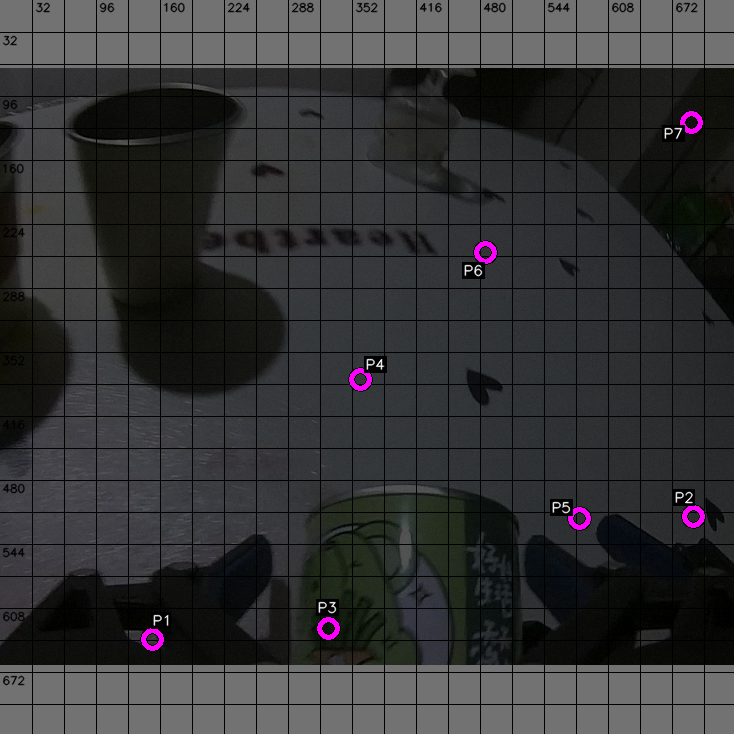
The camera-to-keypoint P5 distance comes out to 8.4 inches.
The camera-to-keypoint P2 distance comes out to 9.4 inches.
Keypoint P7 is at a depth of 49.7 inches.
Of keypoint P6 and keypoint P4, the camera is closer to keypoint P4.
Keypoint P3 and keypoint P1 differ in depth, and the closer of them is keypoint P3.
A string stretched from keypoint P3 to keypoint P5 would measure 6.6 inches.
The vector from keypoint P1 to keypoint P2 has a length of 12.7 inches.
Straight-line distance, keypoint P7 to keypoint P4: 75.2 inches.
